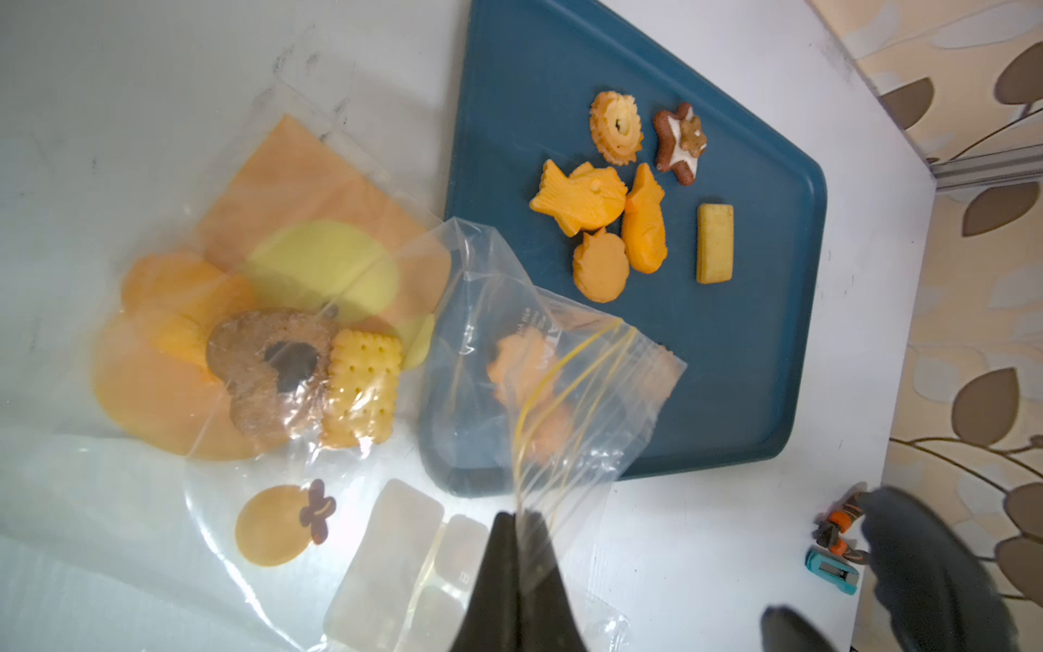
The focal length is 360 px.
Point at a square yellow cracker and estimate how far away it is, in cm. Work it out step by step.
Position in the image: (364, 356)
Edge pixels: (356, 445), (369, 333)
Size in pixels = √((369 − 356)² + (445 − 333)²) = 113 px
Real size ≈ 4.9 cm
Distance from the camera = focal length × real size ÷ size in pixels = 360 × 4.9 ÷ 113 = 15.6 cm
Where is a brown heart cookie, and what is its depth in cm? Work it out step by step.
Position in the image: (269, 347)
Edge pixels: (254, 436), (278, 308)
Size in pixels = √((278 − 254)² + (436 − 308)²) = 130 px
Real size ≈ 5.1 cm
Distance from the camera = focal length × real size ÷ size in pixels = 360 × 5.1 ÷ 130 = 14.1 cm
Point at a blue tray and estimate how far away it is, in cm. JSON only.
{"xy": [548, 52], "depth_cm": 20.5}
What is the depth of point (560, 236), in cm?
21.7
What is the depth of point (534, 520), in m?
0.09
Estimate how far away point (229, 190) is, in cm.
14.3
